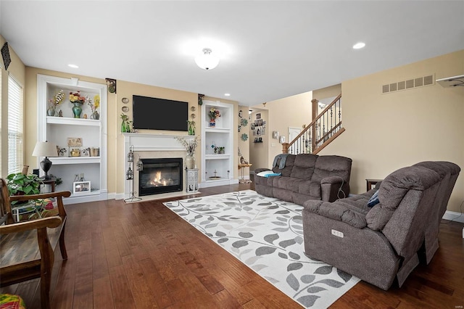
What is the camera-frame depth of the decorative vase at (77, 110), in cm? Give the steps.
Edge pixels: (77, 102), (76, 118)
Physical span across the line of sight: about 34.4 cm
Span in the image = sqrt((77 - 76)^2 + (118 - 102)^2) = 16 px
Focal length: about 210 px
Distance = focal length * physical span / span in the image = 210 * 34.4 / 16 = 451.5 cm
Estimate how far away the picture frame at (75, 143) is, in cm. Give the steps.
Edge pixels: (67, 142), (82, 142)
Physical span across the line of sight: about 34.6 cm
Span in the image = 82 - 67 = 15 px
Distance = focal length * physical span / span in the image = 210 * 34.6 / 15 = 484.4 cm
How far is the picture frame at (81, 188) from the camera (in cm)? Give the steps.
Edge pixels: (72, 187), (90, 187)
Physical span across the line of sight: about 40.1 cm
Span in the image = 90 - 72 = 18 px
Distance = focal length * physical span / span in the image = 210 * 40.1 / 18 = 467.8 cm
